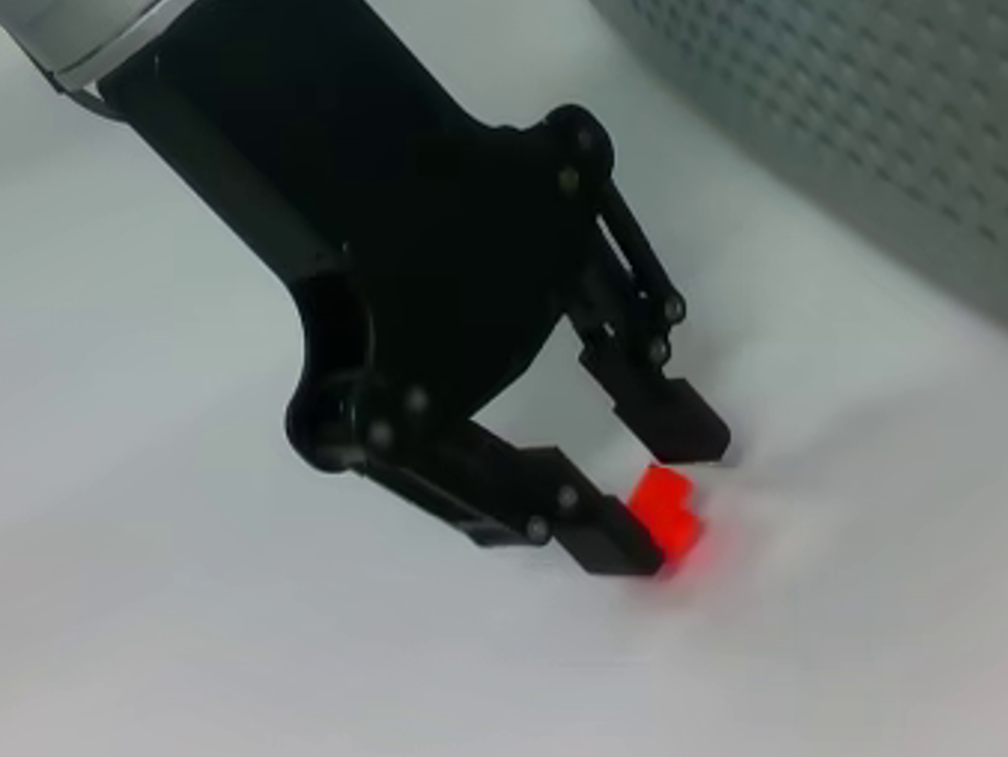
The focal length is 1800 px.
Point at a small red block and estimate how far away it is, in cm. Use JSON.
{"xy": [669, 517], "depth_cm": 37.1}
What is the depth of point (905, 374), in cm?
38.9
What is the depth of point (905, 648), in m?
0.34
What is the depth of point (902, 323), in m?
0.40
